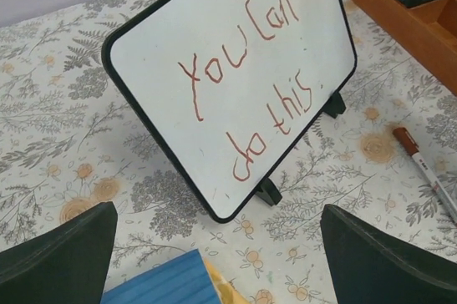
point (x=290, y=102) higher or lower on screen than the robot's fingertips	higher
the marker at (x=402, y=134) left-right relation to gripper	right
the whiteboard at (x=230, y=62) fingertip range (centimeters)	22
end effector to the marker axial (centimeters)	24
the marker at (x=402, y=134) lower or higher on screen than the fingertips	higher
